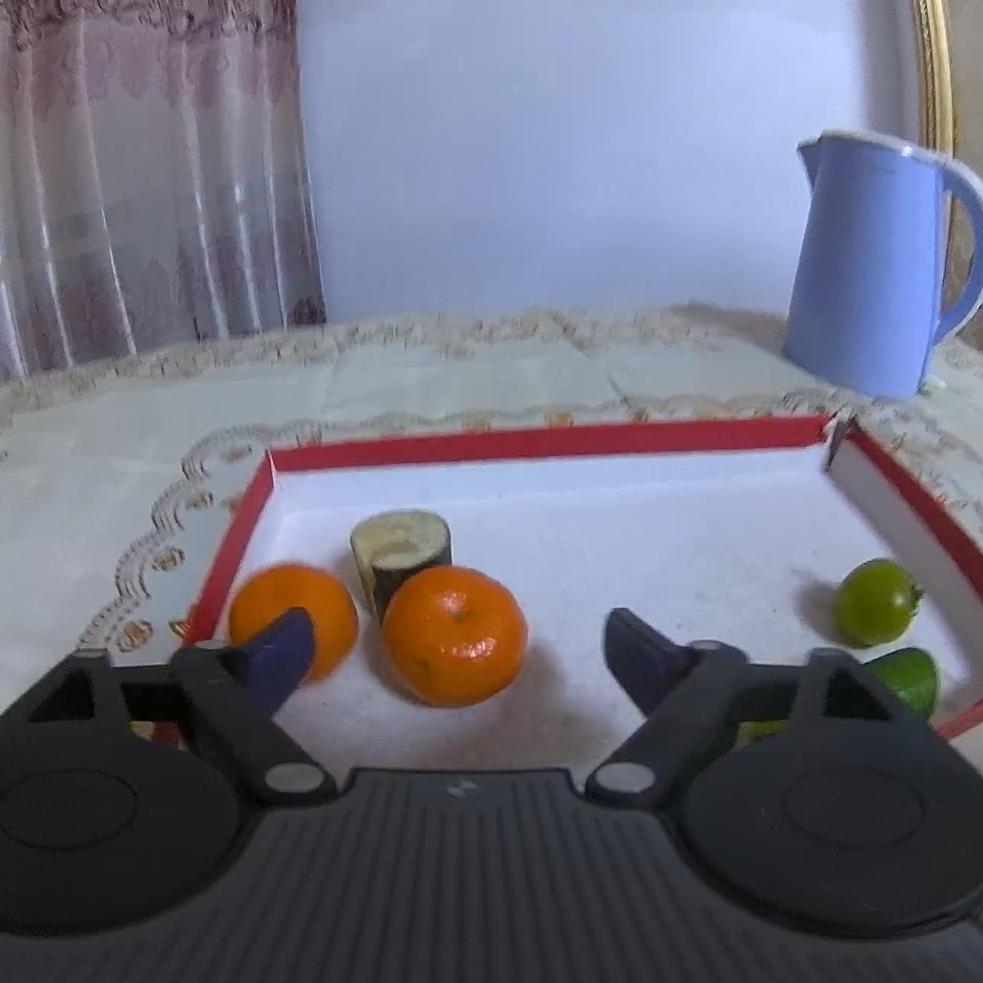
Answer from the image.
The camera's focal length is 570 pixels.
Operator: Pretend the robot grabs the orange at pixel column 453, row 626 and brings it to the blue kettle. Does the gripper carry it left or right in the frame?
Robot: right
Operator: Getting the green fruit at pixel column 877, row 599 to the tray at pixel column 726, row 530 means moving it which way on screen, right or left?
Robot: left
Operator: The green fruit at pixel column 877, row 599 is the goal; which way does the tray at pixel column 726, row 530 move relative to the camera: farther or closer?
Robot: closer
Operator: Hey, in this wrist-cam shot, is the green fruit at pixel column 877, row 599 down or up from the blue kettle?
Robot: down
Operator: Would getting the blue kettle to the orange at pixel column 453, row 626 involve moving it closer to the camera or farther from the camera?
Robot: closer
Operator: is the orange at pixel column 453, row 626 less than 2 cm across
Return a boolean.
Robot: false
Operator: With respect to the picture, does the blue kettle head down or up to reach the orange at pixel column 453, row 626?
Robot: down
